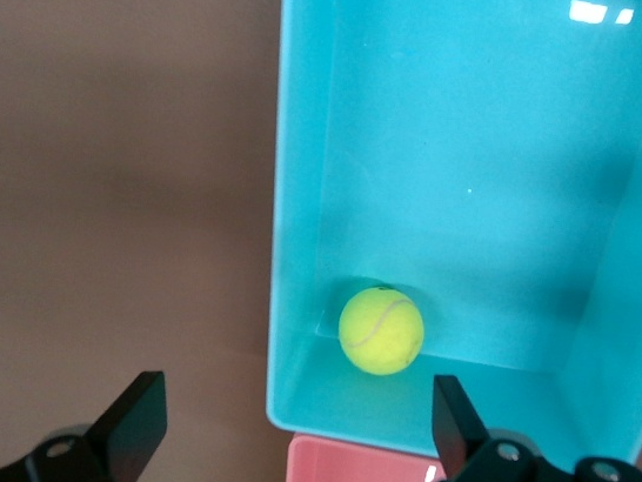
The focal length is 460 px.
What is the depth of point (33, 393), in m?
0.488
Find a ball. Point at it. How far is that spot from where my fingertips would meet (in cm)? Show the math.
Where the fingertips would meet: pixel (303, 385), depth: about 16.4 cm
Ball: pixel (380, 330), depth: about 32.8 cm
Forward = object depth - fingertip depth = 32.8 - 16.4 = 16.4 cm
Right of the fingertips: about 4.5 cm
Down from the fingertips: about 2.1 cm
Total distance = sqrt(forward^2 + right^2 + down^2) = sqrt(16.4^2 + 4.5^2 + 2.1^2) = 17.1 cm
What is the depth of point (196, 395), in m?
0.450
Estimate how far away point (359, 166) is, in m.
0.341
